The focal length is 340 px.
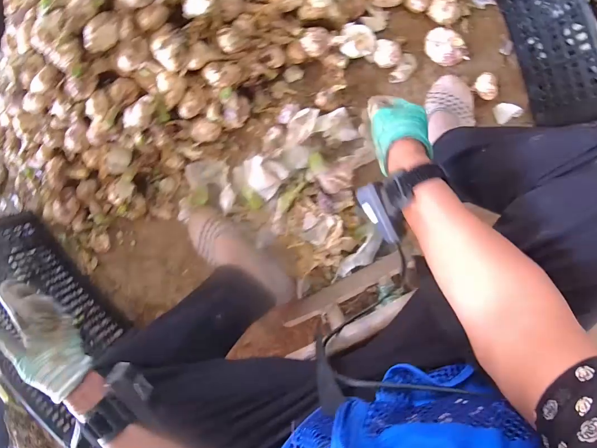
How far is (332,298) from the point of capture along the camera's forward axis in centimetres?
58.7

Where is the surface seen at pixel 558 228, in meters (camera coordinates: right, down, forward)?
(0.213, 0.005, 0.225)

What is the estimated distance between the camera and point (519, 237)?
0.26 m

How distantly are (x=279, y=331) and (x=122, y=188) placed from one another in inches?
14.95

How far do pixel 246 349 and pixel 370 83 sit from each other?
0.55 meters

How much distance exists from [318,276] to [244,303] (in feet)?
0.49

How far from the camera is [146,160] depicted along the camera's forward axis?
0.56 metres

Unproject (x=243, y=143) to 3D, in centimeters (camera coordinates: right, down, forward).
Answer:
(-9.8, -13.7, 58.2)

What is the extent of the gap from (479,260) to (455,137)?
0.26m

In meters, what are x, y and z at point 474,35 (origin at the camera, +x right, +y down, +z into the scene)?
(0.313, -0.357, 0.507)

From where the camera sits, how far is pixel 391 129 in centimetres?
32.8

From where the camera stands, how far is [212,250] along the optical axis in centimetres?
58.4

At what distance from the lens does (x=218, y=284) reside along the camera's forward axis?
0.54 m

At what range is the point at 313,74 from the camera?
554 mm

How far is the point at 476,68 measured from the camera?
52.3 cm

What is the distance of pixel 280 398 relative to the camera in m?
0.35
